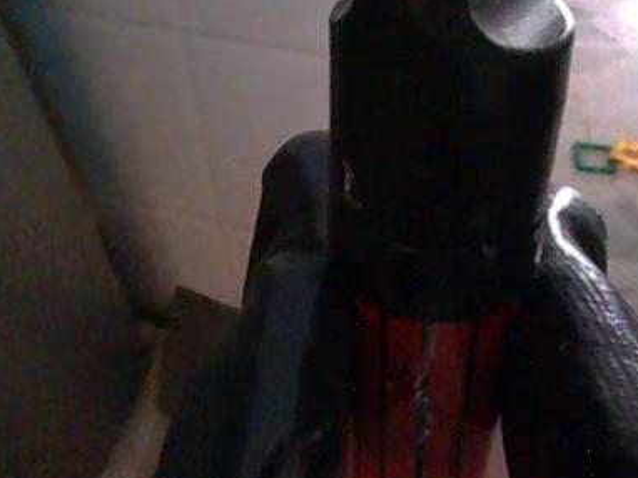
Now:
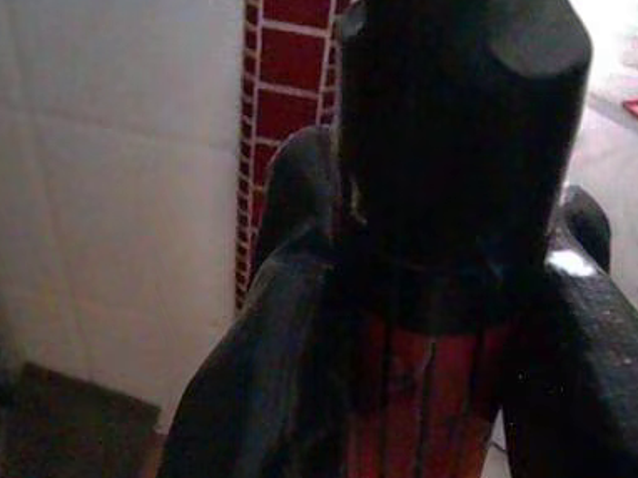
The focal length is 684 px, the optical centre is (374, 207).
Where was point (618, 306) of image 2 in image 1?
on the gripper
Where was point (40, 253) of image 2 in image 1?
[194, 178]
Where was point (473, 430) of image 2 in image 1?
on the gripper
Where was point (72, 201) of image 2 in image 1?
[224, 125]
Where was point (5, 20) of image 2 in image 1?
out of view
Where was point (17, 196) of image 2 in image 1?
[172, 120]
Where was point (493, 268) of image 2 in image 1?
on the gripper
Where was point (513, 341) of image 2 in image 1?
on the gripper
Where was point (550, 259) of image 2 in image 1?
on the gripper
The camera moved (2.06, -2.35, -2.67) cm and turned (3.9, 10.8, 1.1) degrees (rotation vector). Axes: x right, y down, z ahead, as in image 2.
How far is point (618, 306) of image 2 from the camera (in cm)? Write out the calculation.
In image 1: it moves with the camera, so can't triangulate
Depth ≈ 7.3 cm
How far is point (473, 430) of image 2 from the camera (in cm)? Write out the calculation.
In image 1: it moves with the camera, so can't triangulate
Depth ≈ 8.7 cm
